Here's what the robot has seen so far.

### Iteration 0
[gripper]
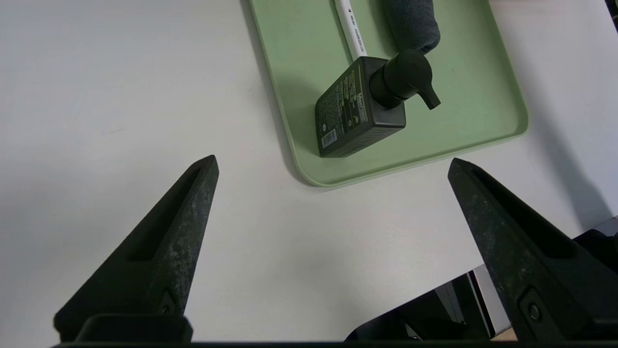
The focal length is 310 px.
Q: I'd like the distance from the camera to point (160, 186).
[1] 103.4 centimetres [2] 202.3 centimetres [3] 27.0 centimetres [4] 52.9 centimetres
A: 3

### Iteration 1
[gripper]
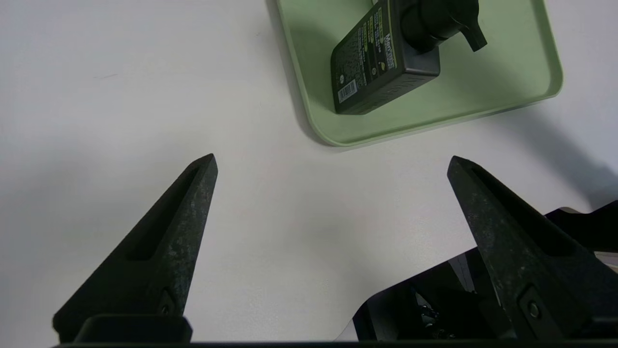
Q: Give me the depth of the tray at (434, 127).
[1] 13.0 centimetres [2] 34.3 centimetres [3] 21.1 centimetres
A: 2
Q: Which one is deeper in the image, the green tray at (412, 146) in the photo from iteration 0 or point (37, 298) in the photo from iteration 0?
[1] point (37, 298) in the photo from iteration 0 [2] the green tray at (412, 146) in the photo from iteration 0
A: 2
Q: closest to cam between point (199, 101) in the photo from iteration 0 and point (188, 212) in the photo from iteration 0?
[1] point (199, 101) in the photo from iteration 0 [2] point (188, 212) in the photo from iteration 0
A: 2
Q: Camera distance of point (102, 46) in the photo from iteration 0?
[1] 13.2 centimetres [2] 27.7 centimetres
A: 2
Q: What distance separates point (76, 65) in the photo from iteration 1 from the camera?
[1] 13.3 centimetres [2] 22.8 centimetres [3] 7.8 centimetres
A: 2
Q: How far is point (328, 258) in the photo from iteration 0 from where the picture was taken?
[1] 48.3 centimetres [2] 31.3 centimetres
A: 2
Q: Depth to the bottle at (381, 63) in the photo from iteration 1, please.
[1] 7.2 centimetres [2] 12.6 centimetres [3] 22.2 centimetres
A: 3
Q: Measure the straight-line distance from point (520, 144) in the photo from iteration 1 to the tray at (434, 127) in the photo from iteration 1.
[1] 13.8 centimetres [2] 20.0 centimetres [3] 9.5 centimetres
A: 1
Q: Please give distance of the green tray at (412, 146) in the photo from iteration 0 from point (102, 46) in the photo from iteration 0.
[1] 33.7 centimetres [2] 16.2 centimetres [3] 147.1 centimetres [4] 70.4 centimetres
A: 1
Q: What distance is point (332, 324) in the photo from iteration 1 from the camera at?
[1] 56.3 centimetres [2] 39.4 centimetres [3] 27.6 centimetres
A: 3
